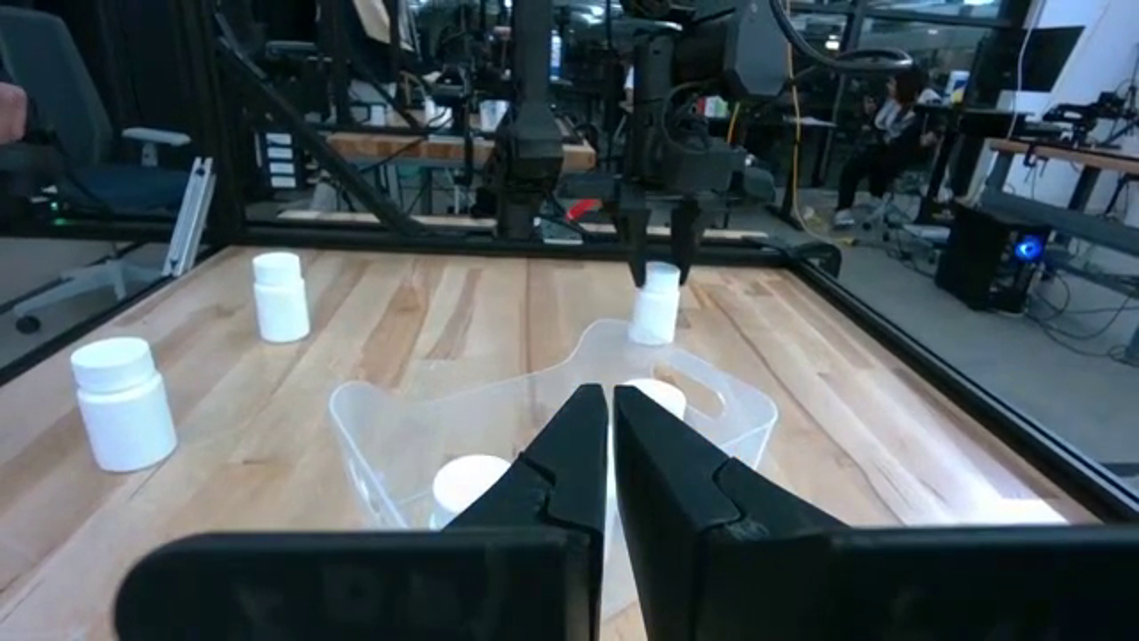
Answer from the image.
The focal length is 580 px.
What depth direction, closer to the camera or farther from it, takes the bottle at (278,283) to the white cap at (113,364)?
closer

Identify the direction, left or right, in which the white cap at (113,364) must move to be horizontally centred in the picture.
right

